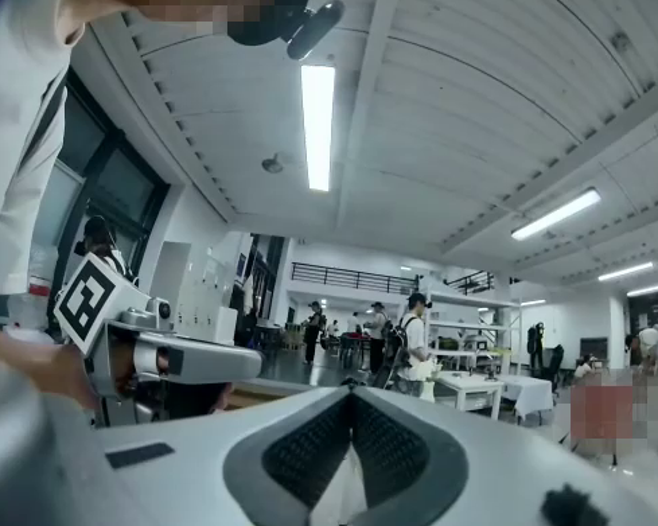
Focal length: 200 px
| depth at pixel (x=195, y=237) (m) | 2.64 |
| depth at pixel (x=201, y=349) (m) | 0.14 |
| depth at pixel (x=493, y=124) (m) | 1.23 |
